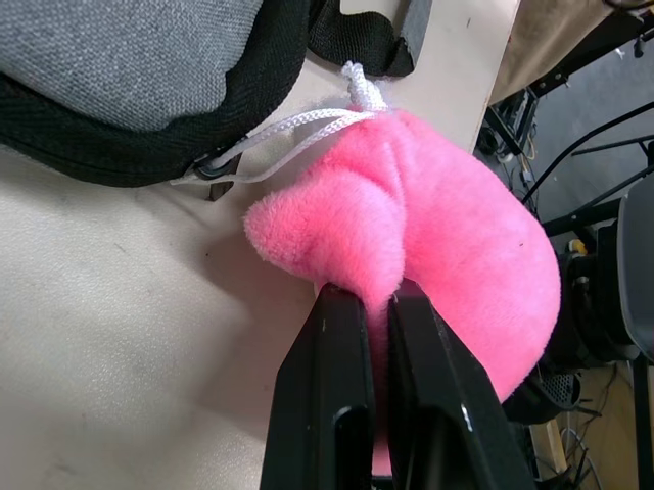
Q: The surface at 46,389 or the surface at 153,205: which one is nearer the camera?
A: the surface at 46,389
Q: How far away from the viewer does the surface at 168,474 sit in centimetres?
A: 8.8 centimetres
Q: From the surface at 153,205, how far is the surface at 479,227 in centimetres?
A: 8.2 centimetres
Q: Let me know whether the surface at 42,191 is farther from the camera than 12 centimetres. Yes or no?
A: no
Q: Tell me the depth offset from the surface at 365,355 to the surface at 479,227. [centimetres]
A: 3.4 centimetres
Q: Let me check the distance from the surface at 168,474 to the surface at 365,355. [centimetres]
A: 5.8 centimetres
Q: Tell me the distance from the viewpoint to the surface at 97,29. [centimetres]
A: 6.6 centimetres
